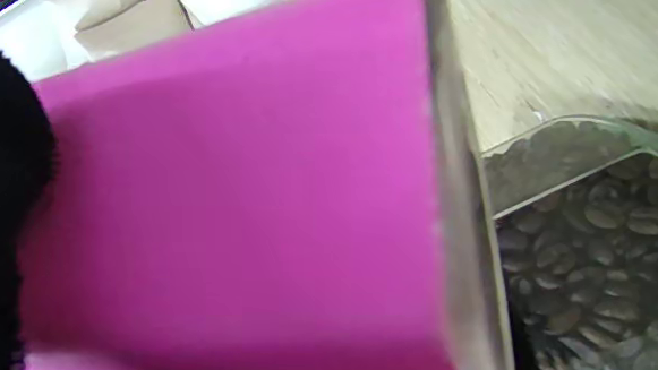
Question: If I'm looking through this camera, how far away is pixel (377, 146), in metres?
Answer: Its depth is about 0.079m.

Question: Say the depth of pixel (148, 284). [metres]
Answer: I'd say 0.079m.

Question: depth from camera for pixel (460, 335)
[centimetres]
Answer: About 7.1cm from the camera.

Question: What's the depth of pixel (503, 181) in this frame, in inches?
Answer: About 9.0in.

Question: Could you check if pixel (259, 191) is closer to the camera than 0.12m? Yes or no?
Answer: yes

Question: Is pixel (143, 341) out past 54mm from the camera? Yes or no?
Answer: yes

